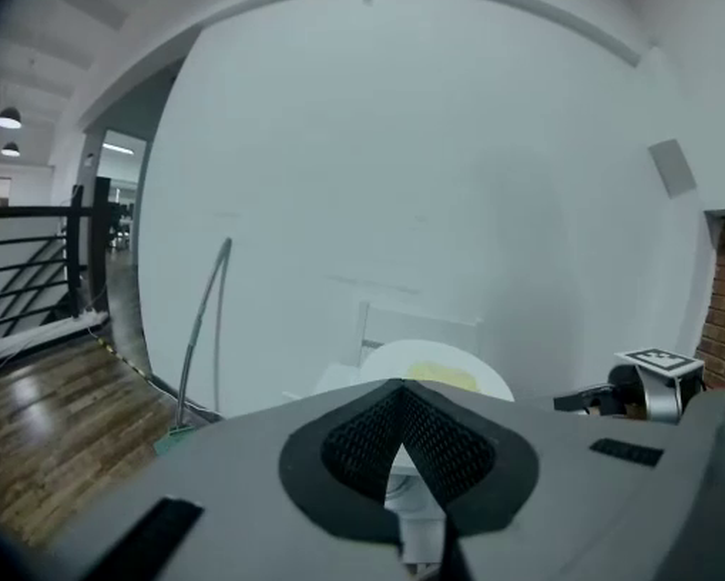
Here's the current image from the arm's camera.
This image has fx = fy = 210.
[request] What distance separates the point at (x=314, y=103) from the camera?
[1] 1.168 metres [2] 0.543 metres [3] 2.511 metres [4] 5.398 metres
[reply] 2
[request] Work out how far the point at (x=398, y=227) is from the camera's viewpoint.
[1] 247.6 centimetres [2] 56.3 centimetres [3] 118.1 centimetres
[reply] 2
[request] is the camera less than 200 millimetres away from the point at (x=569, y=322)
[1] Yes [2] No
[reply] 2
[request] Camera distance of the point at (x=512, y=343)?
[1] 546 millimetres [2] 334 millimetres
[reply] 1
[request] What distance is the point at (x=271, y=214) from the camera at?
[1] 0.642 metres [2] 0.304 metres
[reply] 1
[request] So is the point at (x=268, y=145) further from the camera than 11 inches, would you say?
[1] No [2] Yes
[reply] 2
